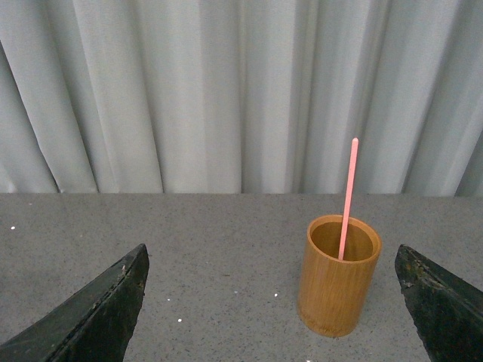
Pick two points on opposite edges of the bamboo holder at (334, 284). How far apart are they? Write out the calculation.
Real span: about 7.4 cm
Opposite edges: (303, 265), (368, 286)
Span in the image = sqrt((368 - 303)^2 + (286 - 265)^2) = 68 px
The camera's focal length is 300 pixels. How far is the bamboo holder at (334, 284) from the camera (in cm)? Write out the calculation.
Depth = focal length * real span / span in the image = 300 * 7.4 / 68 = 32.6 cm
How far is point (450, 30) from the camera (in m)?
0.489
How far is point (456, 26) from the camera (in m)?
0.504
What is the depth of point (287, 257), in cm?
48.6
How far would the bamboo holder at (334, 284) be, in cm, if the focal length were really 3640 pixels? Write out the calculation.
Depth = focal length * real span / span in the image = 3640 * 7.4 / 68 = 396.1 cm
